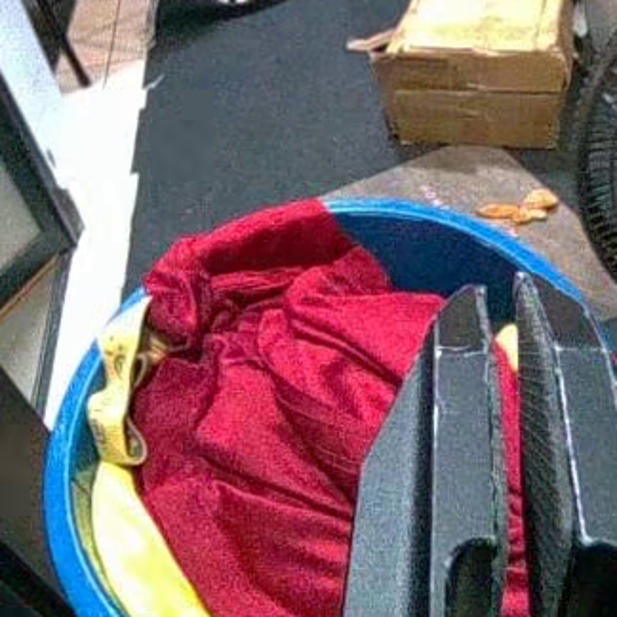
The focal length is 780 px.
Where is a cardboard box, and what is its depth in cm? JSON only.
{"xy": [475, 63], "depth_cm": 127.1}
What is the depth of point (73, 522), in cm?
37.2
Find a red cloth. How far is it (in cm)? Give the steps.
Location: (288, 326)
Edges: (202, 597), (319, 204)
Size in pixels = √((319 − 202)² + (597 − 204)²) = 410 px
Real size ≈ 23.8 cm
Depth = focal length × real size ÷ size in pixels = 780 × 23.8 ÷ 410 = 45.3 cm
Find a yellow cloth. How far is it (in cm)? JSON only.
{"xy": [149, 583], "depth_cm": 37.6}
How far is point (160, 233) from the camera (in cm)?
129.7
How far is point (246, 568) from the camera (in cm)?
39.8
